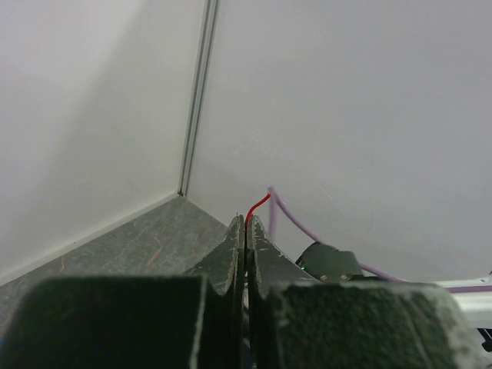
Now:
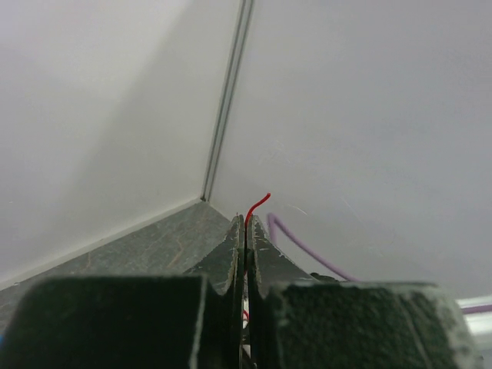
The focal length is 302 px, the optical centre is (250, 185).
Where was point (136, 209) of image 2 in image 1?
[110, 208]
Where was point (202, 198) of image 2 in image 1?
[179, 193]
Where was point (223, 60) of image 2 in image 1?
[192, 49]
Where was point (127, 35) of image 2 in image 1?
[86, 24]
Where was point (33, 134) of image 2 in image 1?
out of view
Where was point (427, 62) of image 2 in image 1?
[397, 47]
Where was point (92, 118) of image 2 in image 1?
[54, 114]
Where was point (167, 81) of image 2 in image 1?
[135, 72]
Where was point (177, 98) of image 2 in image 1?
[146, 91]
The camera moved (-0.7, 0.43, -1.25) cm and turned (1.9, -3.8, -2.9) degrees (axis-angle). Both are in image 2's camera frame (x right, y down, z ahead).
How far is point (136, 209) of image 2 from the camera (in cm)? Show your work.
In image 1: (110, 208)
Lens distortion: small
Without the rotation = (110, 208) rotated by (-1.9, 3.8, 2.9) degrees = (132, 211)
Disparity in x = 132 - 136 = -4 px, too small to triangulate
Depth by eye: about 90.5 cm
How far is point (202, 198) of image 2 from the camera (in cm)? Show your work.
In image 1: (179, 193)
Lens distortion: small
Without the rotation = (179, 193) rotated by (-1.9, 3.8, 2.9) degrees = (199, 200)
Disparity in x = 199 - 202 = -3 px, too small to triangulate
Depth by eye: about 114.1 cm
